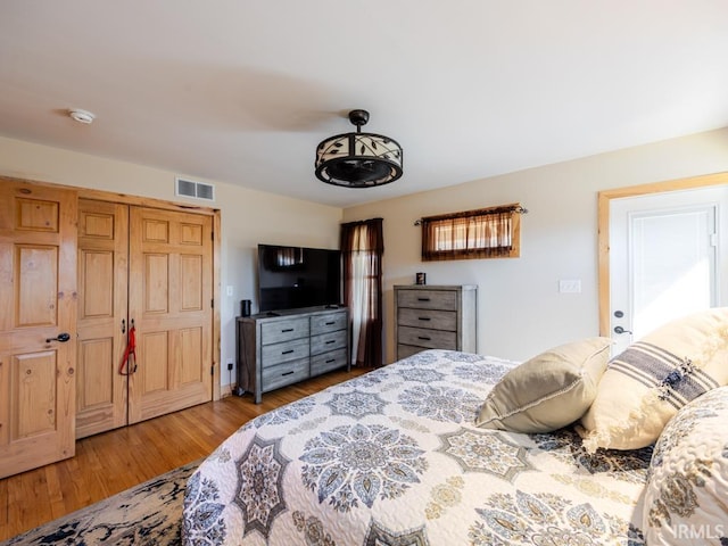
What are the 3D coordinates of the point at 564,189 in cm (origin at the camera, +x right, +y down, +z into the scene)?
(193, -80, 299)

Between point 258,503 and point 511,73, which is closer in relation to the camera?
point 258,503

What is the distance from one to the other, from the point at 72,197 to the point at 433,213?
11.5 ft

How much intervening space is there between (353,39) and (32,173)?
2.81m

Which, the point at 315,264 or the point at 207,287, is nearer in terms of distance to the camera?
the point at 207,287

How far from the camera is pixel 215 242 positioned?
3465 millimetres

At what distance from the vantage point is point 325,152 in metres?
1.84

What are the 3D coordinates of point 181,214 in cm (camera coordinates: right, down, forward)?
(-190, -61, 324)

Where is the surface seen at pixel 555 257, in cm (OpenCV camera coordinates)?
(188, -15, 305)

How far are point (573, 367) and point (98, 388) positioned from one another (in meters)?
3.56

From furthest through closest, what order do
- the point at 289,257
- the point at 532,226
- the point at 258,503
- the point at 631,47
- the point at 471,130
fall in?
the point at 289,257 > the point at 532,226 > the point at 471,130 > the point at 631,47 > the point at 258,503

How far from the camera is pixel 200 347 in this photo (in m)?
3.37

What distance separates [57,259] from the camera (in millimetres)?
2324

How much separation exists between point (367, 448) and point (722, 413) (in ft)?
3.11

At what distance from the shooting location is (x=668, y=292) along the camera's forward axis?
2506mm

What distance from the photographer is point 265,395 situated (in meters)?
3.54

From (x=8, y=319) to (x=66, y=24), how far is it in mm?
1984

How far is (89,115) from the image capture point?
205cm

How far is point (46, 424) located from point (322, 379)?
2.53 meters

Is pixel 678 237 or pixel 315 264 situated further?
pixel 315 264

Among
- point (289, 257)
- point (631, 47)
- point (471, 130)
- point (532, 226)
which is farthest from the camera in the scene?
point (289, 257)

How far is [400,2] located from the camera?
1260mm

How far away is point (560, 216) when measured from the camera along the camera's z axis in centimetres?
302
